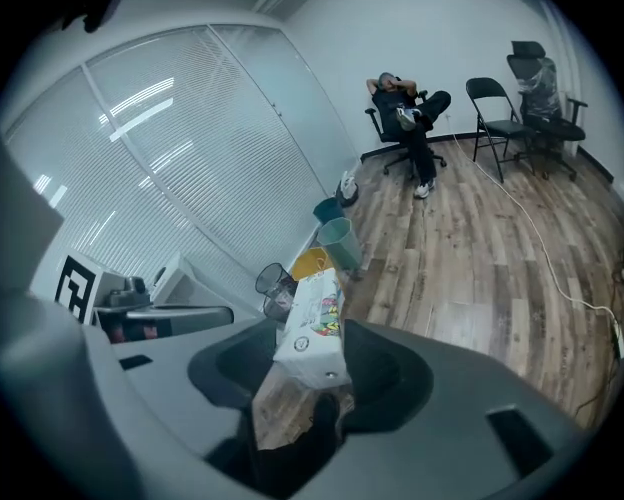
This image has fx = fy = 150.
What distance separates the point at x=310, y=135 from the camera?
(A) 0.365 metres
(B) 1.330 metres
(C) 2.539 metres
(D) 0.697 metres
B
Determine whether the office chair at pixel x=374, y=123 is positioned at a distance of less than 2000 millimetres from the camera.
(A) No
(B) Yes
B
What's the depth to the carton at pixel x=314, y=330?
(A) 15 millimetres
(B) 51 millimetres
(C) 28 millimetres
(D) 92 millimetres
D
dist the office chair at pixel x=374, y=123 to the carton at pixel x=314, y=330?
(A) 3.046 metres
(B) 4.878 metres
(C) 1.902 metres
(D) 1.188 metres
C
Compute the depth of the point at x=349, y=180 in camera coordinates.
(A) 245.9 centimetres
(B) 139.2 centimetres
B
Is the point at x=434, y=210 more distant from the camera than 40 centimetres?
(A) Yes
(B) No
A
